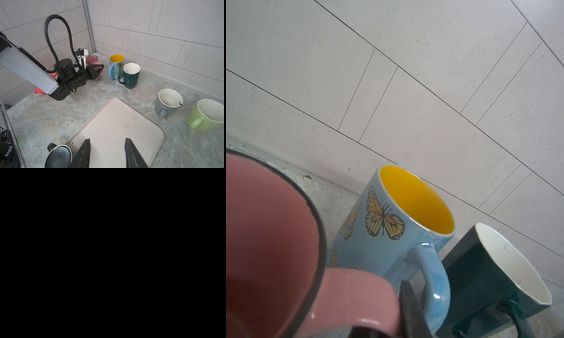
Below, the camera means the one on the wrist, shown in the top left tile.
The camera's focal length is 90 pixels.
closer to camera (the black mug seen at (58, 157) vs pixel (196, 26))	black mug seen at (58, 157)
pixel (14, 35) camera depth (centimeters)	48
distance camera to pixel (178, 156) (centimeters)	32
pixel (14, 35) ↔ the black mug seen at (58, 157) distance (centimeters)	60
pixel (86, 114) z distance from camera (centimeters)	44
depth of pixel (104, 79) (centimeters)	60
Euclidean distance pixel (104, 79) to pixel (196, 26) (centimeters)	47
